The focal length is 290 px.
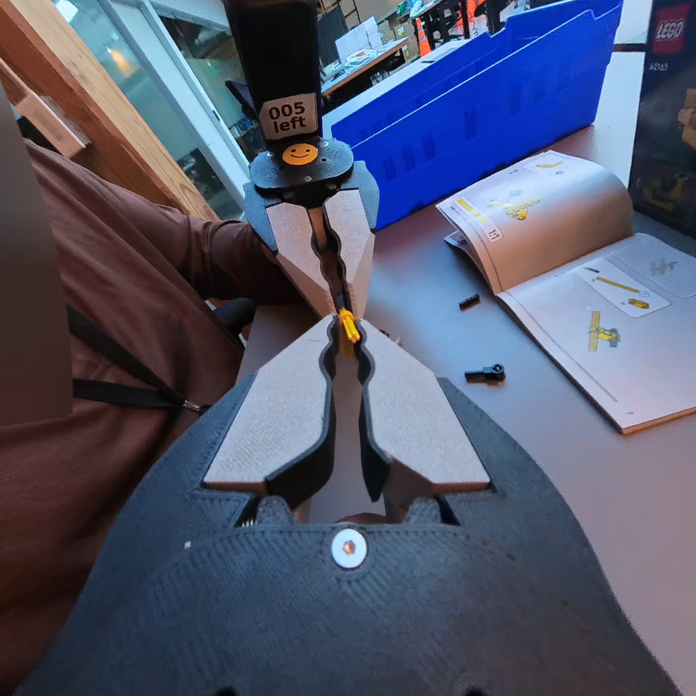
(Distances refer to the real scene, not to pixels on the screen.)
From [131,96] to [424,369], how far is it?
5197 millimetres

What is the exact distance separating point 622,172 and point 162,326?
0.471 m

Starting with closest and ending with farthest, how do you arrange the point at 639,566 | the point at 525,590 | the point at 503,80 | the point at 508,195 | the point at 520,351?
the point at 525,590, the point at 639,566, the point at 520,351, the point at 508,195, the point at 503,80

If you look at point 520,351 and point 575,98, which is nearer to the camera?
point 520,351

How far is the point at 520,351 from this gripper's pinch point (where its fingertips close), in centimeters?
12.2

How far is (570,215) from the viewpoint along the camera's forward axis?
208mm

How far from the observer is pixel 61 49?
680mm

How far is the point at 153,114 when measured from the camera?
3607mm

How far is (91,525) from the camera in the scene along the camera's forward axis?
0.219 m

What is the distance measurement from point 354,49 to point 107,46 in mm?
2700

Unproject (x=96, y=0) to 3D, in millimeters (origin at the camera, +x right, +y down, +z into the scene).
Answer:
(-2536, -3501, 2945)

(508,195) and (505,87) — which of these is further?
(505,87)

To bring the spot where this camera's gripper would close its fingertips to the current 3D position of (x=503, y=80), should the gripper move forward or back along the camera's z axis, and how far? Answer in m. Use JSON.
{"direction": "forward", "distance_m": 0.132}

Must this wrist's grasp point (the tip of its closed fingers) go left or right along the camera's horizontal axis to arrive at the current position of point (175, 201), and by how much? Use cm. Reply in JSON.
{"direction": "left", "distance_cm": 51.9}

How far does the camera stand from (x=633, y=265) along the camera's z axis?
0.192 meters

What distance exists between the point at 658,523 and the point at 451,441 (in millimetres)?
118

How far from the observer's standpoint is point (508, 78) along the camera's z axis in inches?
11.21

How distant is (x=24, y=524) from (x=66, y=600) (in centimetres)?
7.2

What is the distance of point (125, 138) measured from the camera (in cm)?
76.7

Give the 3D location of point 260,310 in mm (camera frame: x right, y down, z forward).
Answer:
(-118, -50, 393)

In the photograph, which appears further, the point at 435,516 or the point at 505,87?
the point at 505,87

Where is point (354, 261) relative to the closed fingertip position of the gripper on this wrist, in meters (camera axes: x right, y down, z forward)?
(0.004, -0.036, 0.016)

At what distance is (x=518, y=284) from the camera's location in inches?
8.81

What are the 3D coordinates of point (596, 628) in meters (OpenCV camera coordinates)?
(0.038, 0.043, 0.045)

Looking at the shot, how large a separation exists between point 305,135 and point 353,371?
7.21 inches

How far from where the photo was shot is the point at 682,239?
7.61 inches

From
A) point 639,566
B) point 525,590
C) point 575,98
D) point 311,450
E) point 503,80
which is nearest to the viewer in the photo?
point 525,590
